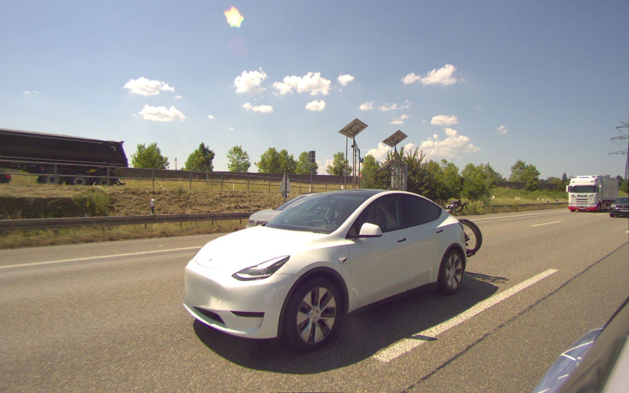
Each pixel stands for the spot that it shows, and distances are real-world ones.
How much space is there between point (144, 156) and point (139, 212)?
36638mm

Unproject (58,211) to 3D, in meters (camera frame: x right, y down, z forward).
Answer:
(-9.68, 0.68, 12.51)

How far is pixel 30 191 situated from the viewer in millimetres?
12511

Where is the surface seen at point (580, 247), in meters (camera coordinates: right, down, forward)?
(7.97, 1.55, 9.59)

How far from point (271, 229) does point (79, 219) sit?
9445 millimetres

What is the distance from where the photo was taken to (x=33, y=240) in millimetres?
9656

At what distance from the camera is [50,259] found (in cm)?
756

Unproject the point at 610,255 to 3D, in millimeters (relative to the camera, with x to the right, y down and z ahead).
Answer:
(7663, 1543, 8291)

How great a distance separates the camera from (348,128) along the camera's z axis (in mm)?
22326

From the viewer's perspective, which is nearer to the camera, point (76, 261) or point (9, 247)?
point (76, 261)

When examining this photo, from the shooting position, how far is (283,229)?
4.24 metres

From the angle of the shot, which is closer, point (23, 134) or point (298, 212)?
point (298, 212)

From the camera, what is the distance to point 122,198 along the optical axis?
14.8m

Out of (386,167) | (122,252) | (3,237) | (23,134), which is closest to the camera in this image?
(122,252)

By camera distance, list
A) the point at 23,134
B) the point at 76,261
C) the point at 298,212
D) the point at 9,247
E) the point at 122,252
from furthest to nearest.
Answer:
the point at 23,134
the point at 9,247
the point at 122,252
the point at 76,261
the point at 298,212

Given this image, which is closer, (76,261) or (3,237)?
(76,261)

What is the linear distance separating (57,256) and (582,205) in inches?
1721

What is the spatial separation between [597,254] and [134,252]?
11949mm

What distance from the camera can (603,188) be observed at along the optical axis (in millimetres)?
33495

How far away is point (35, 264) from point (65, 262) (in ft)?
1.67

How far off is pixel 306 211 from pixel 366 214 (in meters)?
1.42

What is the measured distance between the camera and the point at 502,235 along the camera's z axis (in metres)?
12.4

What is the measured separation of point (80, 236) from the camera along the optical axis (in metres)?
10.4
